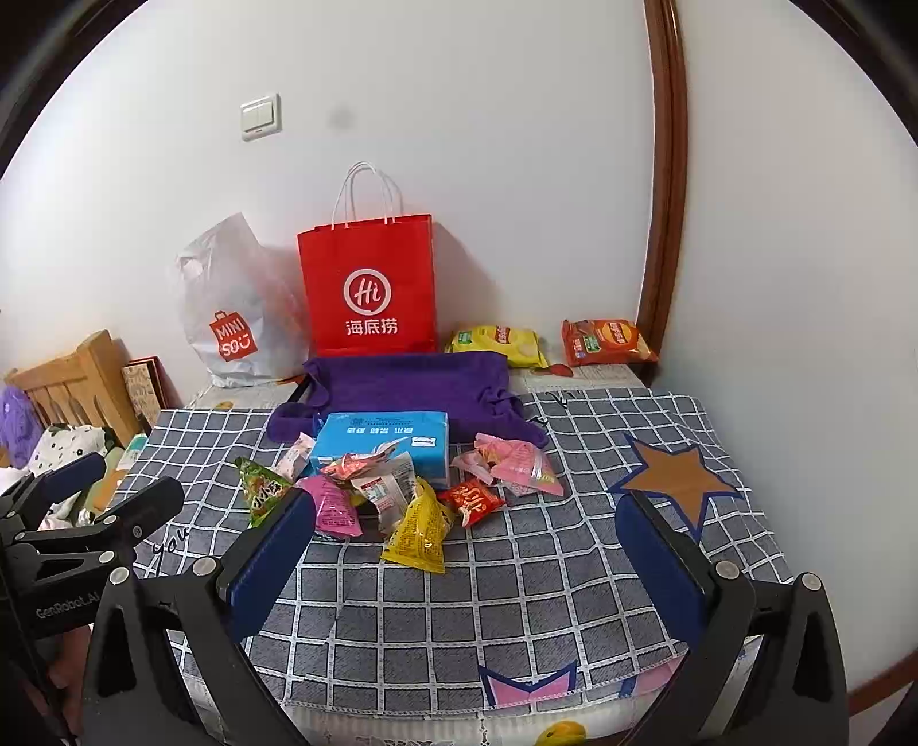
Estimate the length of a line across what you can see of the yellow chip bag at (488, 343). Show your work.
Actual size ≈ 16.9 cm
Endpoints: (452, 339), (540, 351)
Apparent size = √((540 − 452)² + (351 − 339)²) = 89 px
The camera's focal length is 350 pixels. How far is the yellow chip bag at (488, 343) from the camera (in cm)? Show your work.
Distance = focal length × actual size / apparent size = 350 × 16.9 / 89 = 66.5 cm
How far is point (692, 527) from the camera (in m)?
0.315
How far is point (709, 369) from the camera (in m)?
0.544
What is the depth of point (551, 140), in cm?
52.7
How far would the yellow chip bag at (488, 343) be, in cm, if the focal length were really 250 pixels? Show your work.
Distance = focal length × actual size / apparent size = 250 × 16.9 / 89 = 47.5 cm
